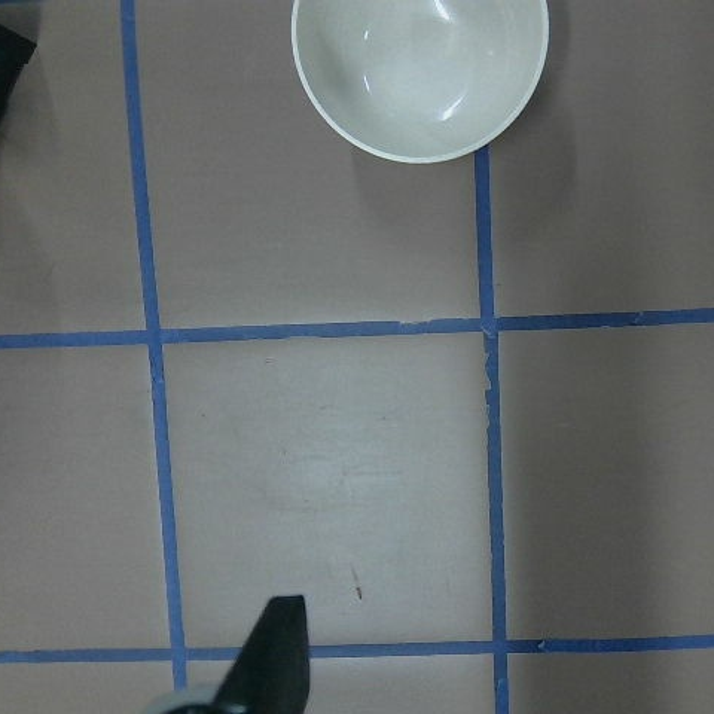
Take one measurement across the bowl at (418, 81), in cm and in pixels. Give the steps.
Real span ≈ 14.5 cm
Edges: (301, 81), (537, 81)
Apparent span = 537 - 301 = 236 px
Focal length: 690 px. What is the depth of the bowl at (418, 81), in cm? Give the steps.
Depth = focal length · real span / apparent span = 690 · 14.5 / 236 = 42.4 cm
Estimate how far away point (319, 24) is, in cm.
43.1
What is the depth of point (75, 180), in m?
0.478
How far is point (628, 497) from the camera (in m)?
0.493
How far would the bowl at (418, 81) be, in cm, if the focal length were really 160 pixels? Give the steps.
Depth = focal length · real span / apparent span = 160 · 14.5 / 236 = 9.8 cm
